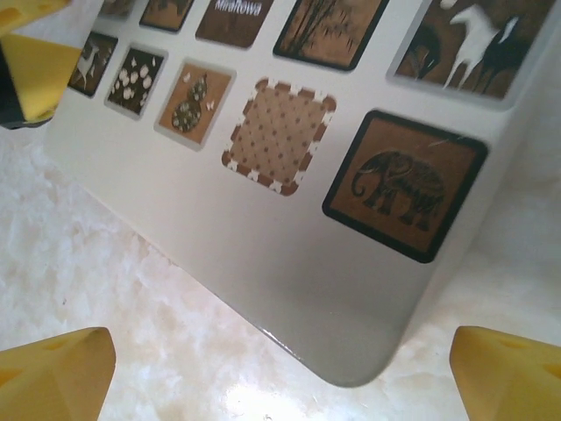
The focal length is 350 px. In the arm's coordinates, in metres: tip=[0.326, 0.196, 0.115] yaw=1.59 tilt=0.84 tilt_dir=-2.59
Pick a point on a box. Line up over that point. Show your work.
Box: at (307, 298)
Where the gripper would land: (314, 337)
Gap right in the image ≈ -0.003 m
Gap up in the image ≈ 0.013 m
Image right, in the arm's axes = (cos(yaw), sin(yaw)) = (cos(1.59), sin(1.59)) = (-0.019, 1.000)
Image up, in the arm's axes = (-sin(yaw), cos(yaw)) = (-1.000, -0.019)
Move = gap right * image right + gap up * image up = -0.003 * (-0.019, 1.000) + 0.013 * (-1.000, -0.019) = (-0.013, -0.003) m
New position = tip + move = (0.326, 0.196) + (-0.013, -0.003) = (0.313, 0.193) m
Length of the move = sqrt((-0.013)^2 + (-0.003)^2) = 0.013 m
Lined up to begin with (within 0.02 m)? 0.013 < 0.02, so yes
